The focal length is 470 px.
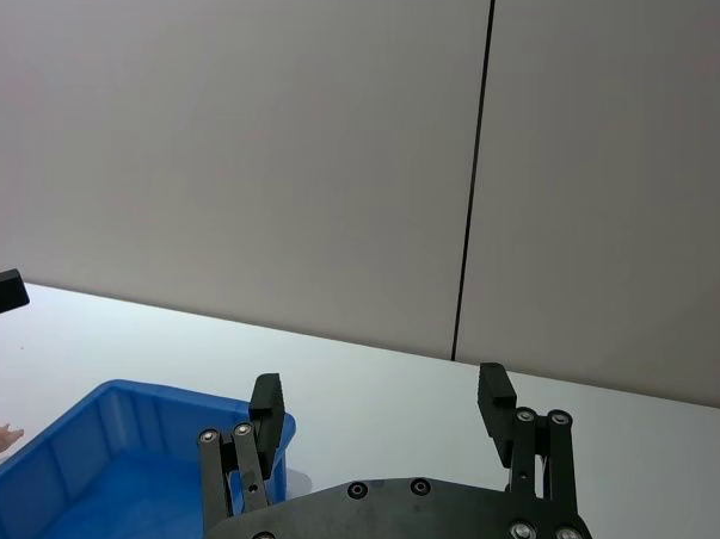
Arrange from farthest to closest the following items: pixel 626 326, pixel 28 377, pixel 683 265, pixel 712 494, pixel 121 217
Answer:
pixel 121 217 → pixel 28 377 → pixel 626 326 → pixel 683 265 → pixel 712 494

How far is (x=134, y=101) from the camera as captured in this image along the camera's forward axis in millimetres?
571

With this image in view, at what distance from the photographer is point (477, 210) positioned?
1.640 ft

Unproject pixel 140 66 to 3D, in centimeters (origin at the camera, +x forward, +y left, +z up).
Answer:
(55.0, 25.8, 24.0)

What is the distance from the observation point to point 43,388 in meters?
0.51

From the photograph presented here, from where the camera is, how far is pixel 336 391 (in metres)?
0.52

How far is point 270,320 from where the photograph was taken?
63.8 centimetres

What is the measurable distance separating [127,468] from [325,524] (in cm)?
37.5

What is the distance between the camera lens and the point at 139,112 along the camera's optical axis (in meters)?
0.57

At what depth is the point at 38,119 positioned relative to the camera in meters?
0.62

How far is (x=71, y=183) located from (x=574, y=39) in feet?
2.10

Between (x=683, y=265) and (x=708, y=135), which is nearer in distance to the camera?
(x=708, y=135)

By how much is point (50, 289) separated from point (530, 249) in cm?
68.8

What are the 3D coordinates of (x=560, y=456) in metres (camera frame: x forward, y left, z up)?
(0.139, -0.060, -0.056)

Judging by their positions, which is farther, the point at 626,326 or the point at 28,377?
the point at 28,377

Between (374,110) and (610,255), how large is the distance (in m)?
0.29

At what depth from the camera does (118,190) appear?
630 millimetres

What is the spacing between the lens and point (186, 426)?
1.303 ft

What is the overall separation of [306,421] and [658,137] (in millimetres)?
429

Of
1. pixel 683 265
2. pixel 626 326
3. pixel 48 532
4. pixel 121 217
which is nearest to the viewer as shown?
pixel 48 532

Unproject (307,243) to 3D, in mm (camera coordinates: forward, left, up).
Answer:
(577, 64, 31)

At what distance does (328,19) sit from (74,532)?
49.8cm
